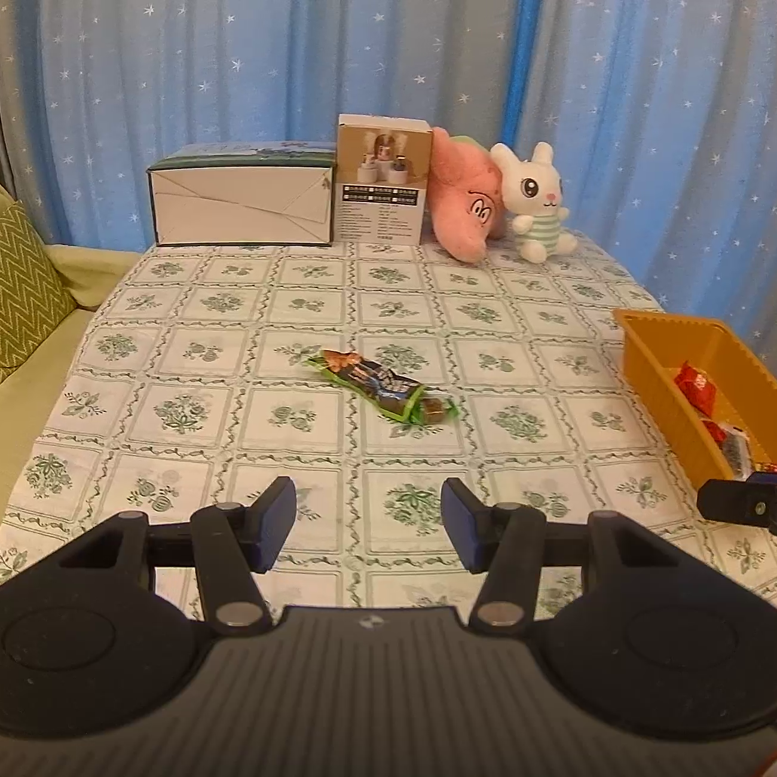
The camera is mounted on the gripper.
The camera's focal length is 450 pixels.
Image-space vertical direction needed to move the white bunny plush at [529, 184] onto the red packet at [696, 387]: up or down?
down
What is the camera-frame offset (left/right, up/down, forward/back) of the green snack packet at [400, 397] relative to the white bunny plush at [529, 184]? Use metres. Positive means right and up and forward.
[-0.209, -0.301, -0.207]
With the white bunny plush at [529, 184] as the destination, does the orange tray at [752, 400] travel closer to the camera or farther from the camera?
farther
Picture-wise, is the orange tray at [752, 400] up or down from the white bunny plush at [529, 184]?
down
Determine if the orange tray at [752, 400] sits right or left of the green snack packet at [400, 397] in the picture.
right
In the frame, is the red packet at [696, 387] to the right or to the left of the green snack packet at [400, 397]?
right
